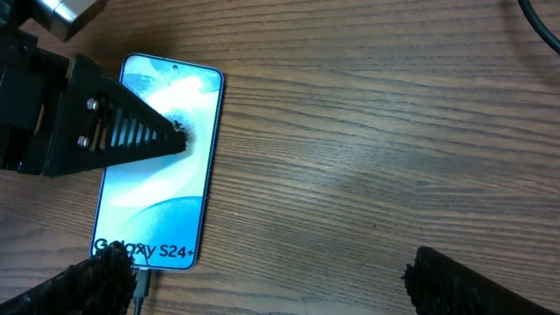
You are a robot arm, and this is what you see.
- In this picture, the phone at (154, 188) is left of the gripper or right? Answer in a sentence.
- Horizontally, the phone is offset from the gripper to the left.
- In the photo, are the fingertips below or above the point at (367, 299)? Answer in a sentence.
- In the photo, the fingertips are above the point at (367, 299).
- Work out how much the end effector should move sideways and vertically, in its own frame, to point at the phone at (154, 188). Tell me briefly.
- Shift 95 mm left and 42 mm down.
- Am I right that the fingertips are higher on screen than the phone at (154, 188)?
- No.
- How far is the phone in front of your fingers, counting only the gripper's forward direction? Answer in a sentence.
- Ignoring sideways offset, the phone is ahead of the fingertips along the gripper's pointing direction by 115 mm.
